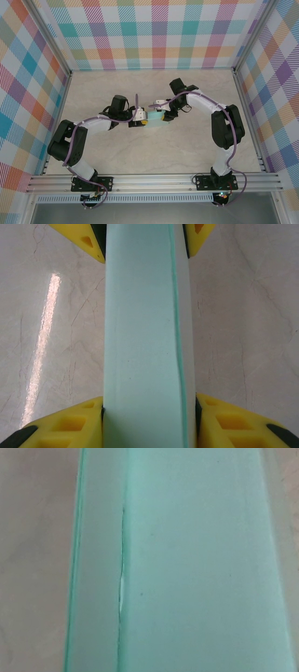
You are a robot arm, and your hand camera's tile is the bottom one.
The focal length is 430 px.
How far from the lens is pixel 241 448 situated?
0.335 ft

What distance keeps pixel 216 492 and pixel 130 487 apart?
22 mm

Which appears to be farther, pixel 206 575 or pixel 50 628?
pixel 50 628

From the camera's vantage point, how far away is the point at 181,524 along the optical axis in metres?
0.096

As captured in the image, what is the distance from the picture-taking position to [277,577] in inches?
3.32

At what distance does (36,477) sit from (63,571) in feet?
0.291

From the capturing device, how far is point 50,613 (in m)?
0.250

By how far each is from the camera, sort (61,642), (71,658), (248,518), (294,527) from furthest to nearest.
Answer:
(61,642) > (294,527) > (248,518) > (71,658)

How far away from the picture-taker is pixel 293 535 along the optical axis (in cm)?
19.6

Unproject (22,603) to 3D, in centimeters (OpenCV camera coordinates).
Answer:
(-7.4, 2.5, 26.3)

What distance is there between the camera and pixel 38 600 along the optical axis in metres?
0.258

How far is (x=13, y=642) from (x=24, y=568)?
0.047m

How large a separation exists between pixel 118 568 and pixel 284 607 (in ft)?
0.116

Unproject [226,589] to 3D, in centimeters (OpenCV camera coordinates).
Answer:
(1.6, 0.6, 8.6)

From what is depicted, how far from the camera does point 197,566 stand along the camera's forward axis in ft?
0.296

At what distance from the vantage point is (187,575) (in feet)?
0.295

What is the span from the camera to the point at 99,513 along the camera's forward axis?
3.49 inches

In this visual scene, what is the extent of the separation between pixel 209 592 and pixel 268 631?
14mm

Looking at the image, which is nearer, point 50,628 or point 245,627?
point 245,627

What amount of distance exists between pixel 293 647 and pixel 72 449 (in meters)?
0.260

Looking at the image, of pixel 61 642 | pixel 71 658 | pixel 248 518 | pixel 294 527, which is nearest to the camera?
pixel 71 658

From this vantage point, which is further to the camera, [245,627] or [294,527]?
[294,527]

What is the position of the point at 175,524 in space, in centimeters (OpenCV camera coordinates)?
(0.6, -0.8, 9.7)
